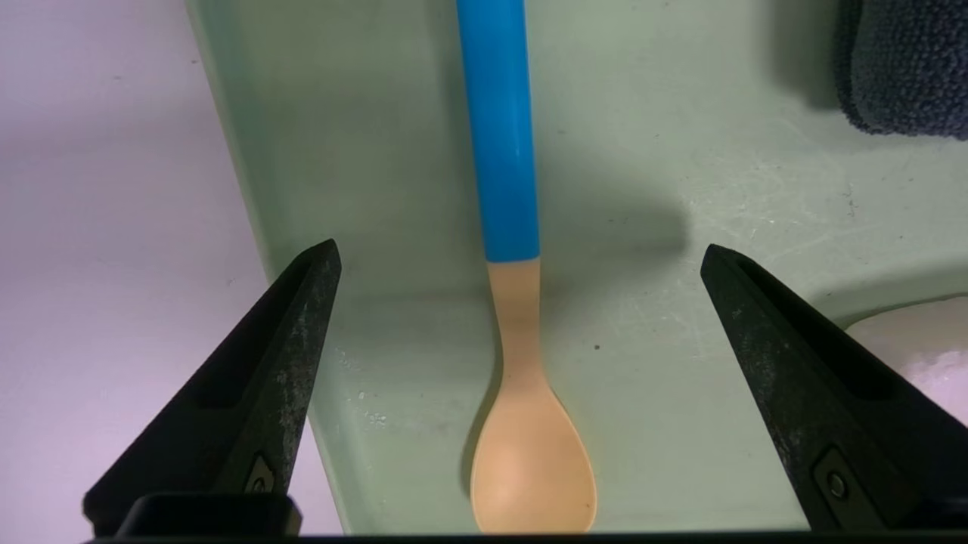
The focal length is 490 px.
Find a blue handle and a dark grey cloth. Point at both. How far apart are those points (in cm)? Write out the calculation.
Blue handle: at (482, 38), depth ~ 10.3 cm
Dark grey cloth: at (902, 36), depth ~ 9.3 cm
Gap across the image ~ 8.1 cm
Depth gap = 10.3 - 9.3 = 1.0 cm
Distance = sqrt(gap across the image**2 + depth gap**2) = sqrt(8.1**2 + 1.0**2) = 8.2 cm
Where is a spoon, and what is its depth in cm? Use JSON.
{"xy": [532, 478], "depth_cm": 15.9}
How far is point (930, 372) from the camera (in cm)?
11.9
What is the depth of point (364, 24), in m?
0.12
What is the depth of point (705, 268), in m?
0.12
